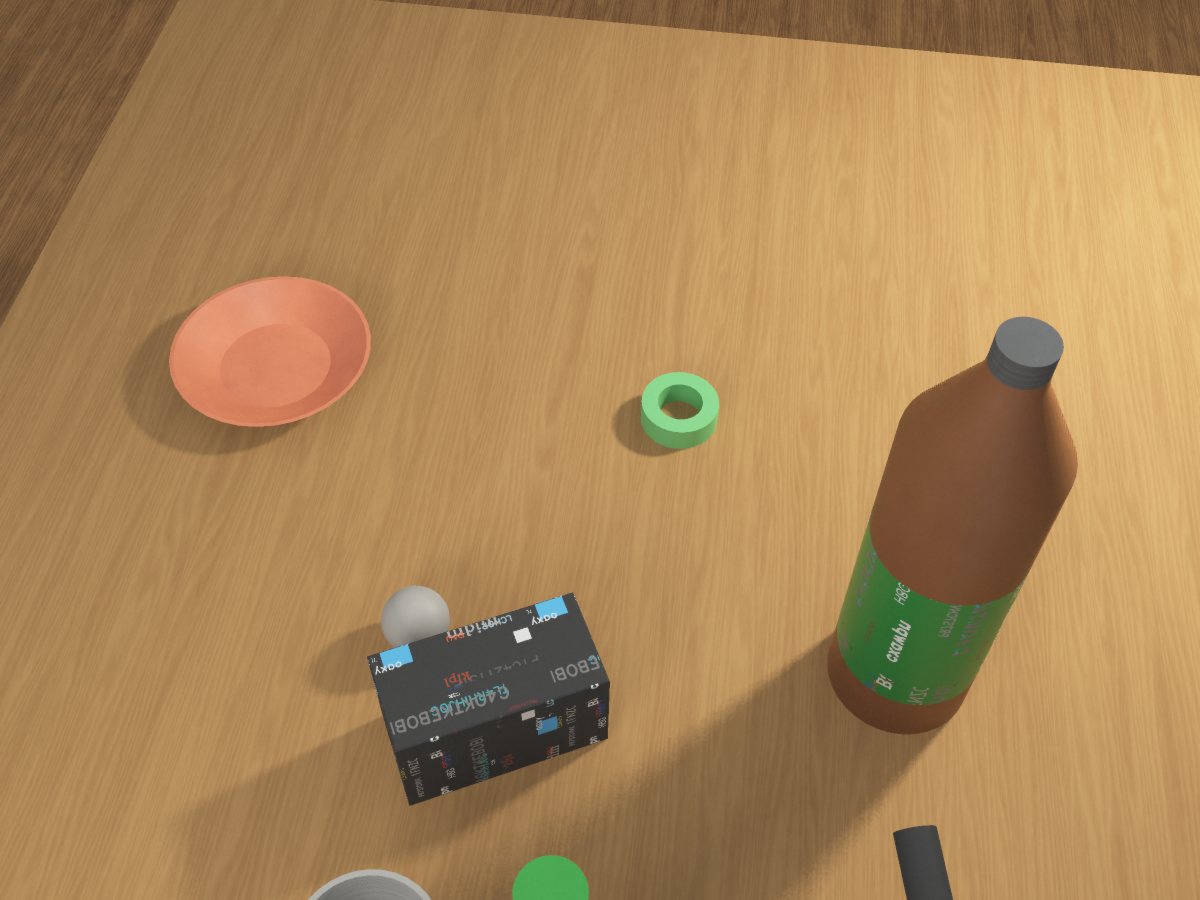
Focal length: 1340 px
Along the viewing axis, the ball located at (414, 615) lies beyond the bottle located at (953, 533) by 0.169 m.
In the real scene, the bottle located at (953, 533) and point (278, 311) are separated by 0.568 m, point to point.
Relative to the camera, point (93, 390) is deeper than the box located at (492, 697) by 0.228 m.
